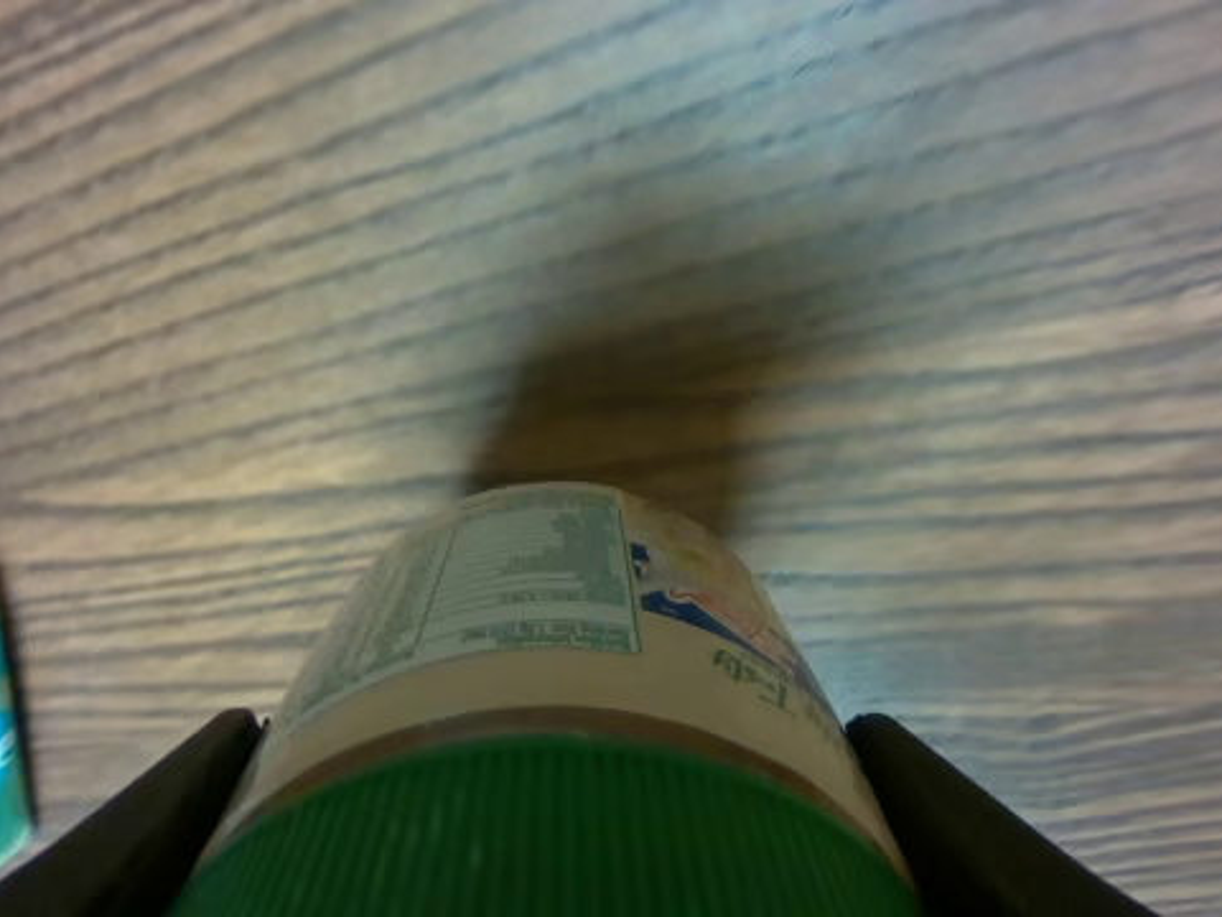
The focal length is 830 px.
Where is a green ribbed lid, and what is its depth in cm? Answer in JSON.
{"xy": [528, 826], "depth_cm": 5.7}
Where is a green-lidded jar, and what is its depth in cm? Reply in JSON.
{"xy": [556, 750], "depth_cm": 6.3}
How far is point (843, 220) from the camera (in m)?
0.137
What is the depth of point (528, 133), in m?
0.141
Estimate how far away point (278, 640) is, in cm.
17.2
